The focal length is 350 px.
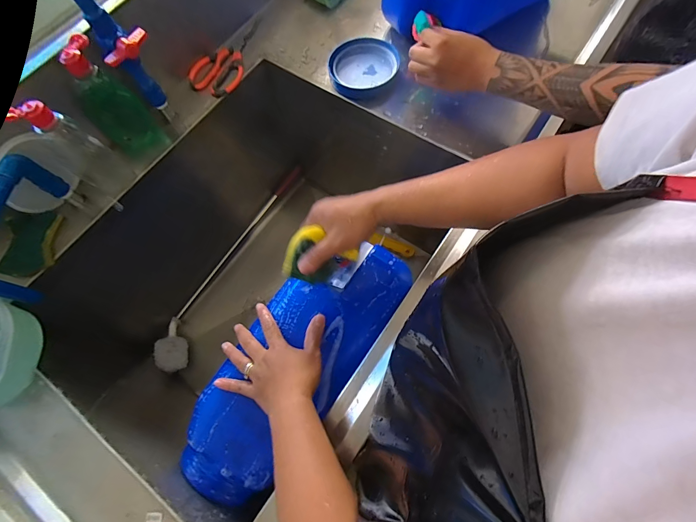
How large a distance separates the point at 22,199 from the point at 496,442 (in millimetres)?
650

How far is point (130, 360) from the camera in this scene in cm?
76.2

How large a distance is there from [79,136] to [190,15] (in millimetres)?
318

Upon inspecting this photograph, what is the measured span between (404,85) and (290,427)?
57.2 cm

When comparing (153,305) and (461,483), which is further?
(153,305)

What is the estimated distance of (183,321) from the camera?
0.874m

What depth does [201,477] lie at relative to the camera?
45.3cm

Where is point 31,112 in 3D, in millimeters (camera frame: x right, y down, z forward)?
(-382, -179, 418)

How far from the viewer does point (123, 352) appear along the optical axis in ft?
2.485

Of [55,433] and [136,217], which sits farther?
[136,217]

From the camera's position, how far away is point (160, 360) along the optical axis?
2.549ft

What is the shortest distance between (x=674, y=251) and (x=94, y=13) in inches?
24.09

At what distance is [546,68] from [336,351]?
1.529 ft

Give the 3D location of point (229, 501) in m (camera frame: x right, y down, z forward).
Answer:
(-0.155, 0.315, 0.455)

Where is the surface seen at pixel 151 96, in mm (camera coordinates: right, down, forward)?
(-312, -261, 551)

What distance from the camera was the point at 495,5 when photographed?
645 millimetres

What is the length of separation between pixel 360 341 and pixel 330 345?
1.77 inches

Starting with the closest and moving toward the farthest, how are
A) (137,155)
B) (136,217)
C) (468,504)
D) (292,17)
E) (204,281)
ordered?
(468,504), (137,155), (292,17), (136,217), (204,281)

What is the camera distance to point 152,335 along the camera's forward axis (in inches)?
32.05

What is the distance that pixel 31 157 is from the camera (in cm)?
46.4

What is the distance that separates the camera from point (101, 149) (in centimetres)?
50.0

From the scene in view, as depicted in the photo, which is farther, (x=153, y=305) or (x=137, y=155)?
(x=153, y=305)

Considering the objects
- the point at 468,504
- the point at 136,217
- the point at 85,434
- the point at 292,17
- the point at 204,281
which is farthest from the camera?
the point at 204,281
